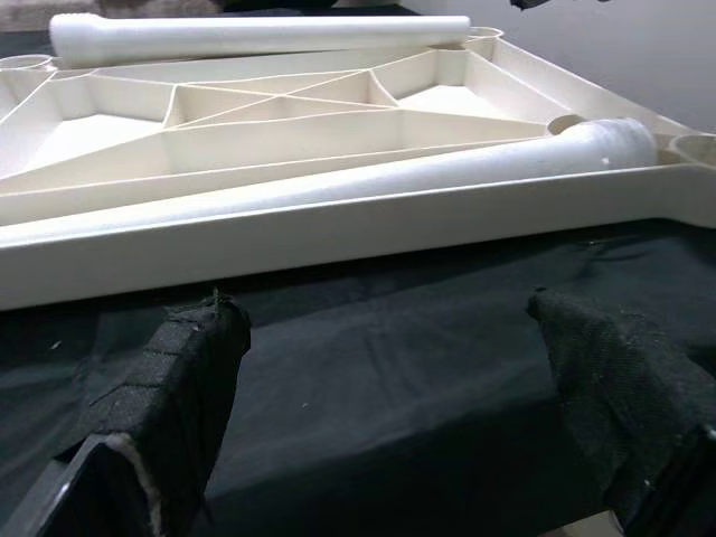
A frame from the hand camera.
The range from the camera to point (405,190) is 23 cm.
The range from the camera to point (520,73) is 45 cm.
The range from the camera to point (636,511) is 7 cm.
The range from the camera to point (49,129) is 37 cm.
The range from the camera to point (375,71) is 41 cm.
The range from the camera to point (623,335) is 7 cm.
